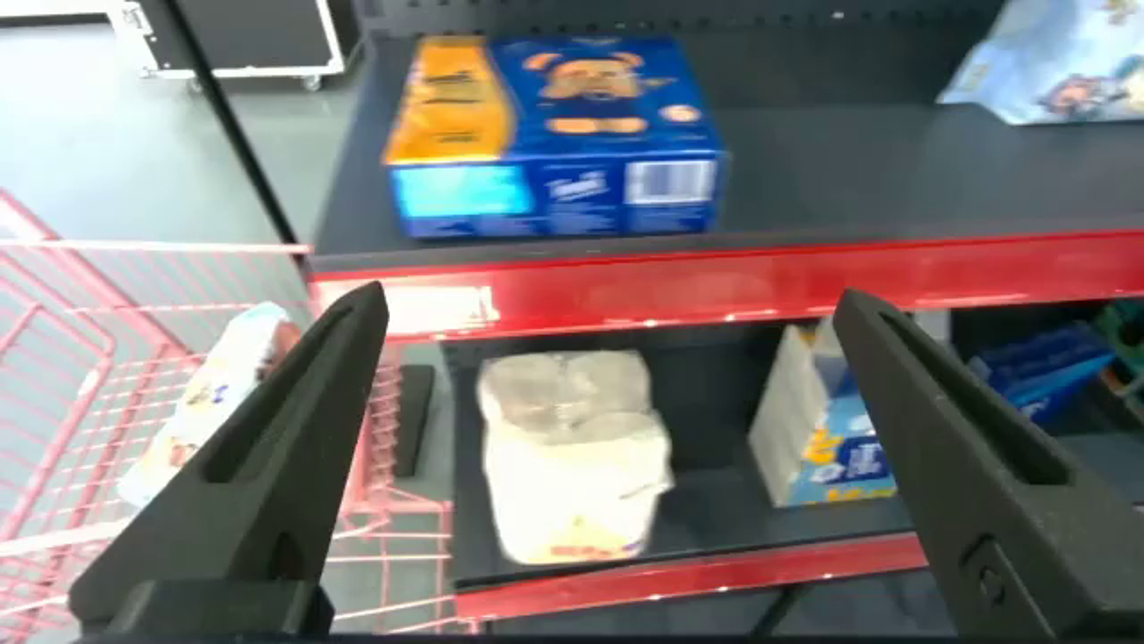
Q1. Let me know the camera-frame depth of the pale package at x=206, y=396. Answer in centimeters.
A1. 52.9 cm

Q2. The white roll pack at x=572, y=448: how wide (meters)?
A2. 0.159 m

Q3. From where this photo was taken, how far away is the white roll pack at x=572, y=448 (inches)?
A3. 19.6 in

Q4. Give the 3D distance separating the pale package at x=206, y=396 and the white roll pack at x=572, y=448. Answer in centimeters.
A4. 33.3 cm

